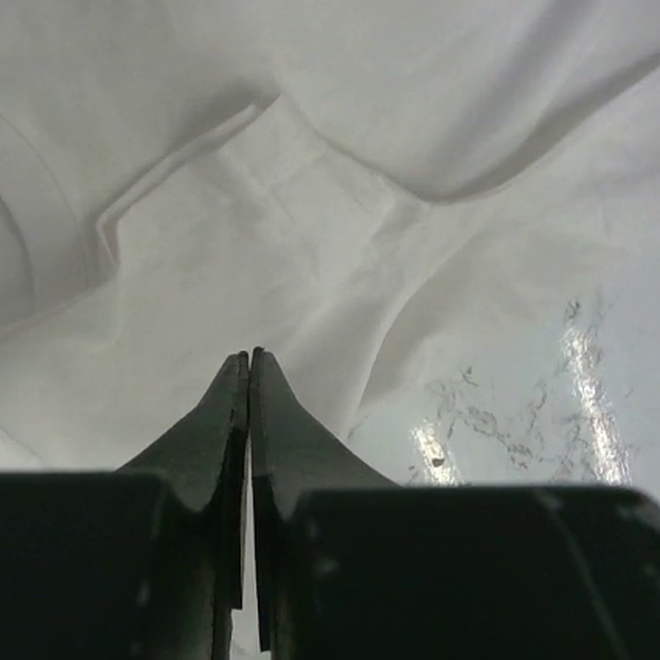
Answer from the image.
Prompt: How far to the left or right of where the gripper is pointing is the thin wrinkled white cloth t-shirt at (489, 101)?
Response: 3.9 in right

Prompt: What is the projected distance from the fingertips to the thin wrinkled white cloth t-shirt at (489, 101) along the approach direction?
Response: about 5.4 in

